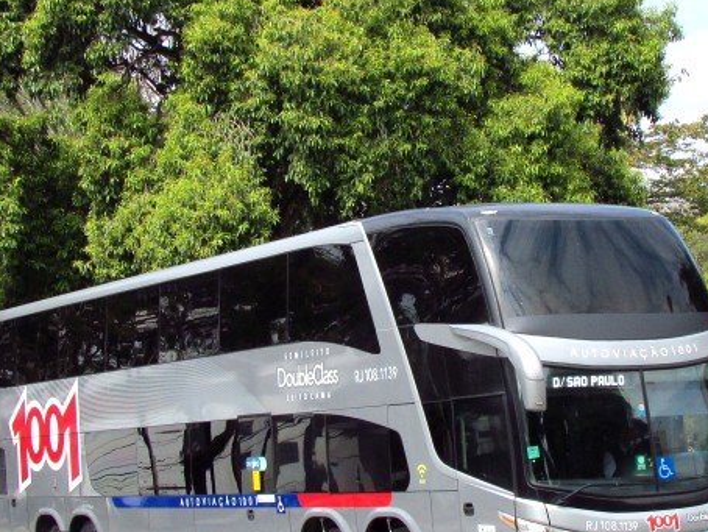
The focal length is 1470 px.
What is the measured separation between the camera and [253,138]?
23.6 m

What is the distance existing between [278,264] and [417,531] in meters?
3.75

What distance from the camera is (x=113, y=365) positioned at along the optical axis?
19864 millimetres

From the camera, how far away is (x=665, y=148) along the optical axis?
182 ft

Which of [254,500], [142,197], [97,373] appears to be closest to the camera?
[254,500]

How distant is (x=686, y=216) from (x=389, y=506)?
4001cm

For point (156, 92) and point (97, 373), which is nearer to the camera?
point (97, 373)

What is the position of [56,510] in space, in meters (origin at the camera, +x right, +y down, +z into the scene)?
(-4.38, 3.61, 21.74)

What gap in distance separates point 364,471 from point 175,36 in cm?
1301

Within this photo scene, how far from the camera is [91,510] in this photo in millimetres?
20806

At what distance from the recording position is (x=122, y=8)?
2465 cm

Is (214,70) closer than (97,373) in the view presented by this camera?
No

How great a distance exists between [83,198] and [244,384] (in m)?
9.73

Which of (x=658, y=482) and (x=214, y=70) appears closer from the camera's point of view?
(x=658, y=482)

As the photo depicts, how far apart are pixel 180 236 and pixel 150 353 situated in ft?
12.7

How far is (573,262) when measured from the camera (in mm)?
13854

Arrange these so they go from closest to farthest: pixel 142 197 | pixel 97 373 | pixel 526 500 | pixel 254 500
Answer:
pixel 526 500
pixel 254 500
pixel 97 373
pixel 142 197

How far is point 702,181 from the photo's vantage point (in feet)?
179

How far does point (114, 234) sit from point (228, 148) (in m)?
2.41

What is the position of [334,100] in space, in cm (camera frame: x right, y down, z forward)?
(-30, -259, 2311)

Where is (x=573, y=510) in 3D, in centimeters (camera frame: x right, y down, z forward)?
(194, 217, 1295)

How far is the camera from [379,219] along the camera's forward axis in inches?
604

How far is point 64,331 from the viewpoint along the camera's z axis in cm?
2138
